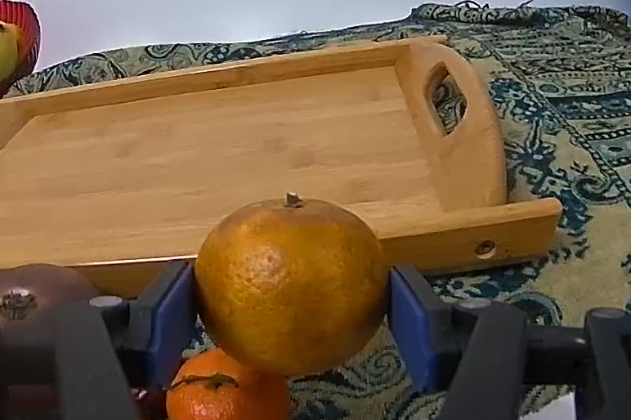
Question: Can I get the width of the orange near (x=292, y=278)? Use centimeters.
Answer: 4.4 centimeters

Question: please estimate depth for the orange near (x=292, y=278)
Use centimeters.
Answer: 12.7 centimeters

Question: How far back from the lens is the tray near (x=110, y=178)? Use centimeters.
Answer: 34.9 centimeters

